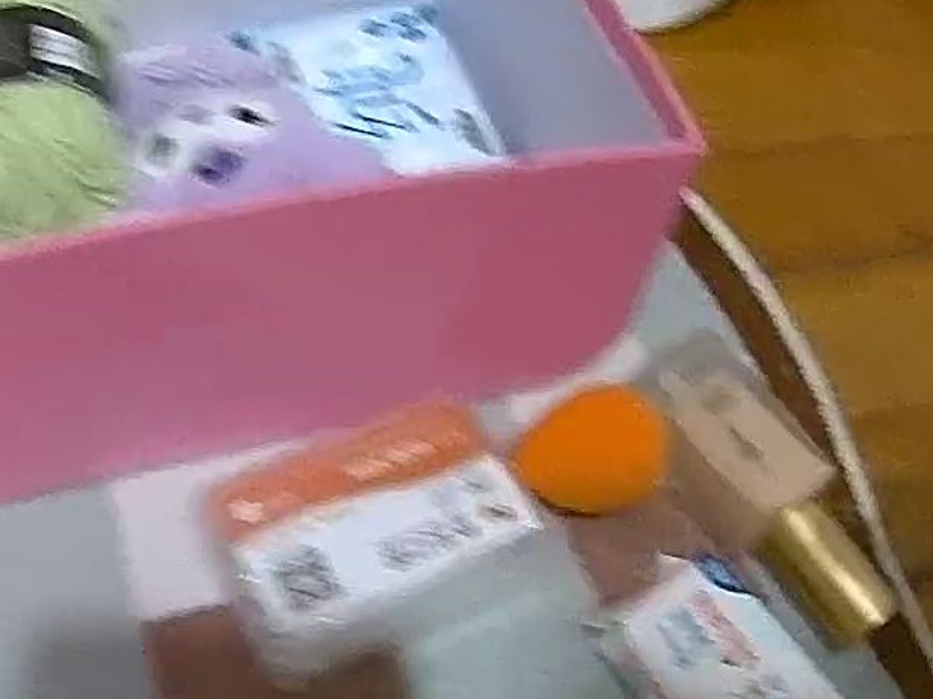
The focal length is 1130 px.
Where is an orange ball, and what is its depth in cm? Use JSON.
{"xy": [594, 450], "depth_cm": 32.4}
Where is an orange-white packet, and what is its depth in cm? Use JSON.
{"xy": [375, 530], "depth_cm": 30.5}
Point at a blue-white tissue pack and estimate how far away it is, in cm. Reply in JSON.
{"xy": [390, 85], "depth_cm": 40.9}
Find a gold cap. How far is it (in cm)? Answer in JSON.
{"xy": [829, 577], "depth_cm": 32.0}
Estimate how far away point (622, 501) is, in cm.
33.6
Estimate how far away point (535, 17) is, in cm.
35.8
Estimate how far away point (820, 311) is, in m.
0.41
